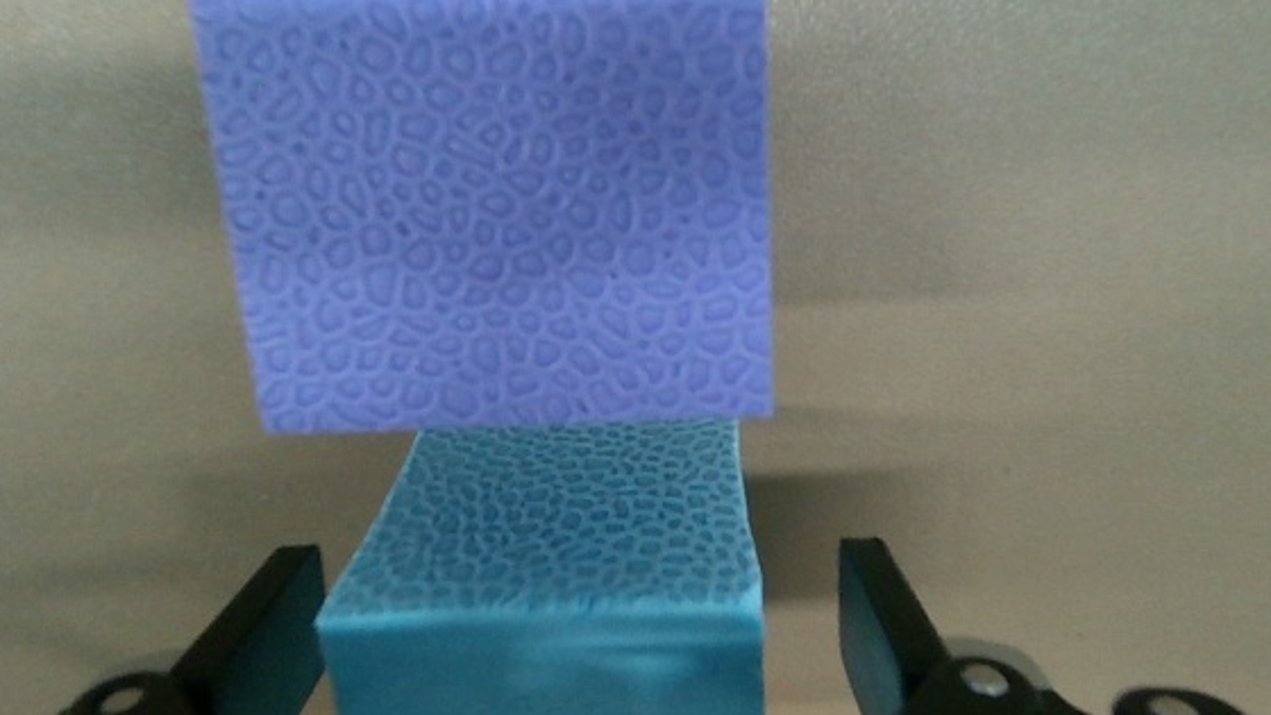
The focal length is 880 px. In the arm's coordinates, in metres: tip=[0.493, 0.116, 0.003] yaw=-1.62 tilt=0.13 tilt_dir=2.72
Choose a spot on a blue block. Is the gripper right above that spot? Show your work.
Blue block: pixel (548, 613)
Spot straight below the gripper: (585, 570)
Error right in the picture ~ 0.002 m
Error up in the picture ~ 0.026 m, ignoring height (the point only appears below the landing spot because of the viewpoint)
Picture right, in the arm's axes = (cos(yaw), sin(yaw)) = (cos(-1.62), sin(-1.62)) = (-0.049, -0.999)
Picture up, in the arm's axes = (-sin(yaw), cos(yaw)) = (0.999, -0.049)
Move = error right * picture right + error up * picture up = 0.002 * (-0.049, -0.999) + 0.026 * (0.999, -0.049) = (0.026, -0.003) m
New position = tip + move = (0.493, 0.116) + (0.026, -0.003) = (0.519, 0.113) m
Distance to move = sqrt(0.026**2 + (-0.003)**2) = 0.026 m
Lined up (within 0.02 m)? 0.026 >= 0.02, so no
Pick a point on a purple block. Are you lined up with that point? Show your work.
Purple block: pixel (480, 157)
Spot straight below the gripper: (585, 570)
Error right in the picture ~ -0.003 m
Error up in the picture ~ 0.084 m
Picture right, in the arm's axes = (cos(yaw), sin(yaw)) = (cos(-1.62), sin(-1.62)) = (-0.049, -0.999)
Picture up, in the arm's axes = (-sin(yaw), cos(yaw)) = (0.999, -0.049)
Move = error right * picture right + error up * picture up = -0.003 * (-0.049, -0.999) + 0.084 * (0.999, -0.049) = (0.084, -0.001) m
New position = tip + move = (0.493, 0.116) + (0.084, -0.001) = (0.577, 0.115) m
Distance to move = sqrt(0.084**2 + (-0.001)**2) = 0.084 m
Lined up (within 0.02 m)? 0.084 >= 0.02, so no
